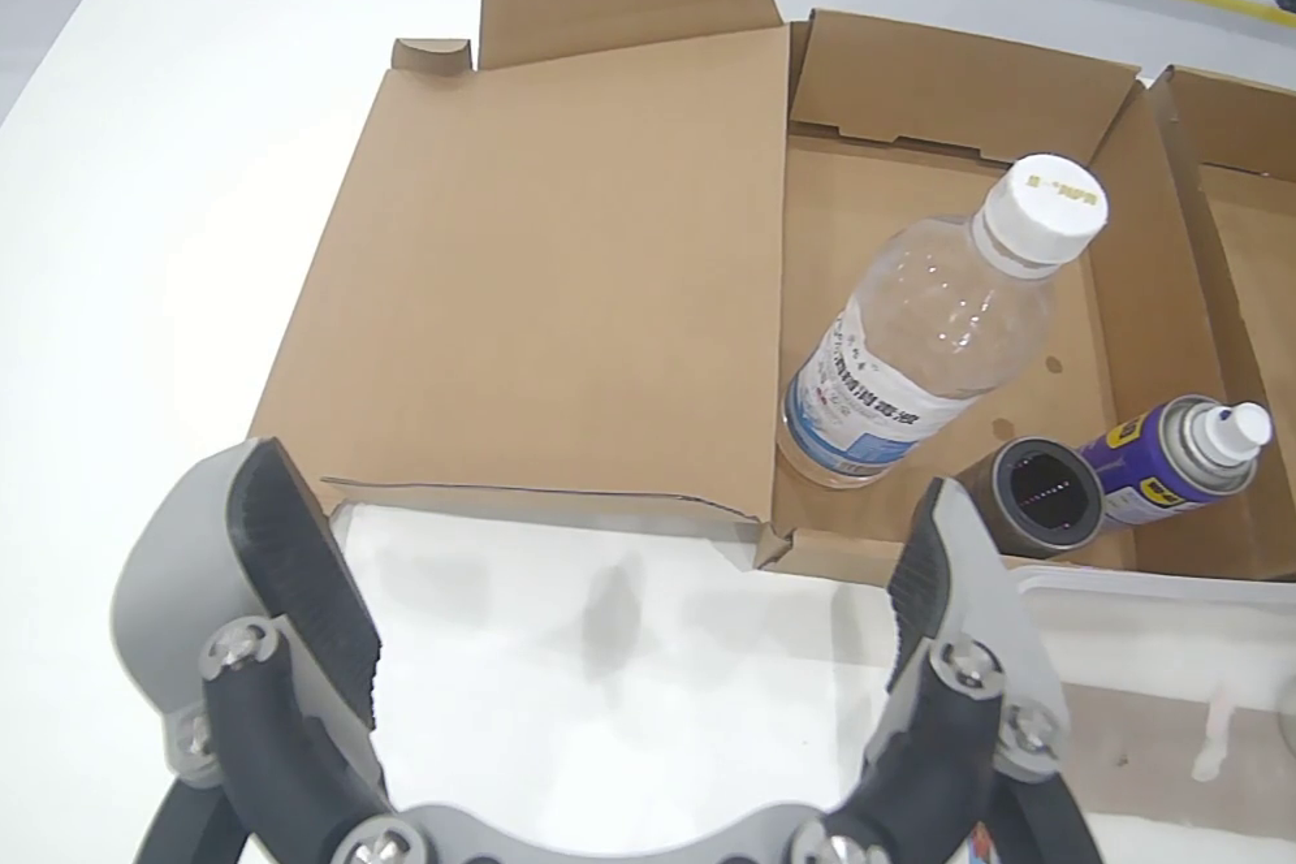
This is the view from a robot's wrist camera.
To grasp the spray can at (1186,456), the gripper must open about 0.043 meters.
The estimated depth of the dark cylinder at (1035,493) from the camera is 0.272 meters.
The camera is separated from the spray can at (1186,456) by 0.234 meters.
